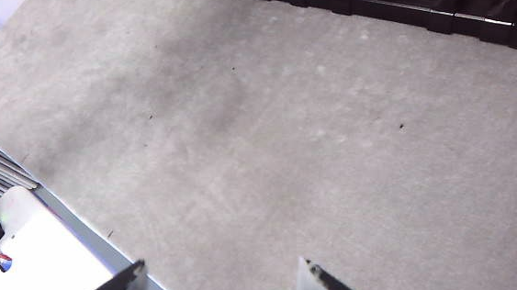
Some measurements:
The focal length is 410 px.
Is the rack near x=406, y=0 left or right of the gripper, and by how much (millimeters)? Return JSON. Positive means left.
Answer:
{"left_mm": -181}
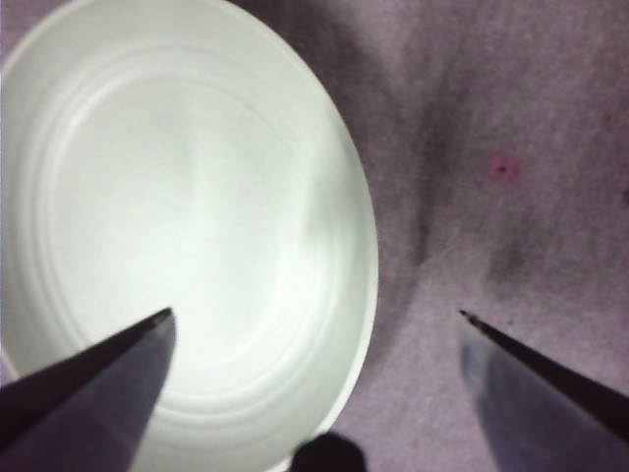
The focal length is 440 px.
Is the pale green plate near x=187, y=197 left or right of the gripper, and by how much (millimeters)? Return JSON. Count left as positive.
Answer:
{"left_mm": 59}
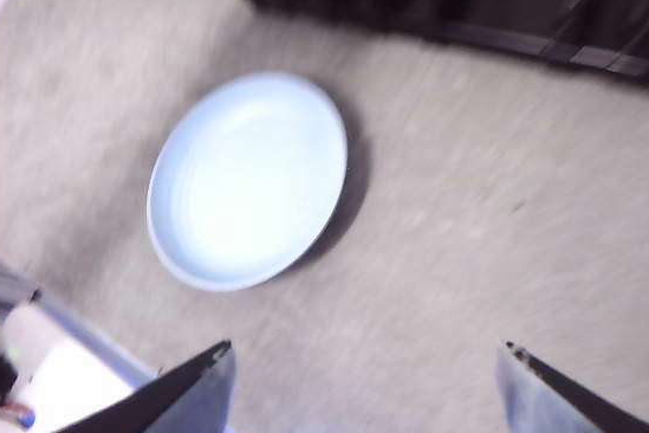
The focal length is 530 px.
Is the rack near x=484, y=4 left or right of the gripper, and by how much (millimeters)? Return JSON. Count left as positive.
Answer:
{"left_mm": -91}
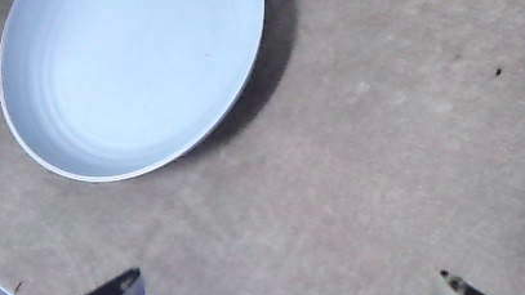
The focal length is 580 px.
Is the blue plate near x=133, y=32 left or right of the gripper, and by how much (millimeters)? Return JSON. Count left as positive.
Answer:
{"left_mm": 113}
